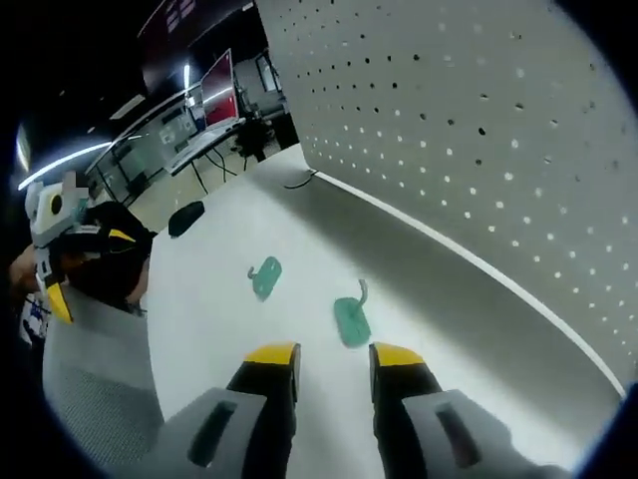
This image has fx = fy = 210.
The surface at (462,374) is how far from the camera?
116 millimeters
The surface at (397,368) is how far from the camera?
78 millimeters
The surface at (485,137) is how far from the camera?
102 millimeters
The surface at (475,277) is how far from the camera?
168 millimeters
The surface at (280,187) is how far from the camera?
365 millimeters
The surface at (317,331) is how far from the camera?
173 millimeters
